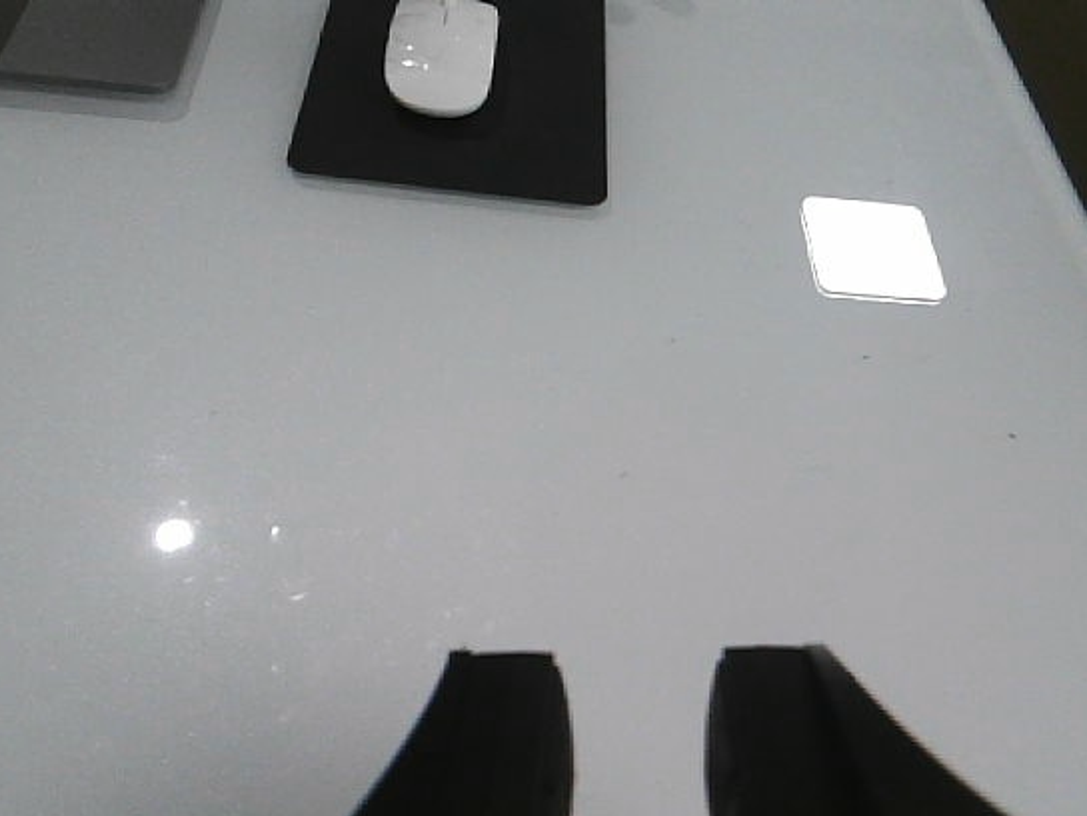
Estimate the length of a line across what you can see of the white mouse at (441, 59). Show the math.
Physical size ≈ 5.9 cm
Edges: (384, 59), (494, 59)
Apparent size = 494 − 384 = 110 px
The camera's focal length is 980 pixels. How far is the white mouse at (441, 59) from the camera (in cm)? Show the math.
Depth = focal length × physical size / apparent size = 980 × 5.9 / 110 = 52.6 cm
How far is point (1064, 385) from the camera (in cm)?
49.7
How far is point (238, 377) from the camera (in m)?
0.42
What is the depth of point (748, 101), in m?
0.60
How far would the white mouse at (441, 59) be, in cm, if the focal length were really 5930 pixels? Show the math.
Depth = focal length × physical size / apparent size = 5930 × 5.9 / 110 = 318.1 cm
